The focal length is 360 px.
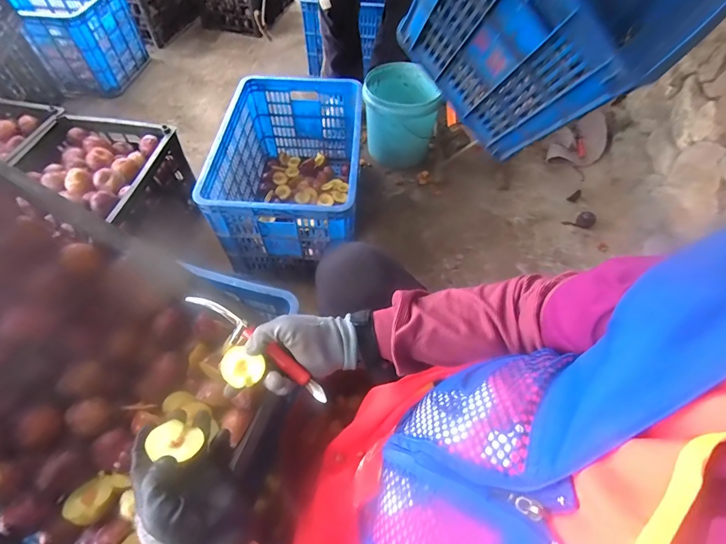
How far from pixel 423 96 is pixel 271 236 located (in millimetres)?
854

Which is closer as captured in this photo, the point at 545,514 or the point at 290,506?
the point at 545,514

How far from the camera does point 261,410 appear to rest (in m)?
0.496

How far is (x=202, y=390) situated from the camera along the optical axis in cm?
55.6

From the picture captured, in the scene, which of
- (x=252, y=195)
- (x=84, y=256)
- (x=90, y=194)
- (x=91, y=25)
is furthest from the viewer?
(x=91, y=25)

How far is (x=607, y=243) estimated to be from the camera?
1138 mm

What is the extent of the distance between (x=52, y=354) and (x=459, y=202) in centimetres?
112.9

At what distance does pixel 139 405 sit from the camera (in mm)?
524

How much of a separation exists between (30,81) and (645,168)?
2289 mm

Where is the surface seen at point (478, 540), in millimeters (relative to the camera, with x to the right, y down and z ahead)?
(66, 154, 207)

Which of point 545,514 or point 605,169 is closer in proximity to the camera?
point 545,514

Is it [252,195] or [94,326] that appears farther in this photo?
[252,195]

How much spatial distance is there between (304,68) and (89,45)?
91.7cm

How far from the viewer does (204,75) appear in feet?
5.723

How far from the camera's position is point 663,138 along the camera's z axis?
1.110 meters

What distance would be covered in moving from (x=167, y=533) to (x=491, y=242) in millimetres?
1083

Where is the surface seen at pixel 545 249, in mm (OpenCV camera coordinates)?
(578, -71, 1140)

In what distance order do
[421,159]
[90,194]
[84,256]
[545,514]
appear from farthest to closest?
[421,159] > [90,194] > [84,256] > [545,514]

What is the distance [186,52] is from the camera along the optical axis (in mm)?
1929

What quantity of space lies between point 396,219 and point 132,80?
1.487 meters

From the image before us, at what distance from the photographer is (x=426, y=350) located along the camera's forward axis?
40.4 centimetres

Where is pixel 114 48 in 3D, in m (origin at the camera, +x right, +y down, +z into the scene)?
(-1.109, -0.996, 1.607)

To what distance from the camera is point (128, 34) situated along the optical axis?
164.0 cm
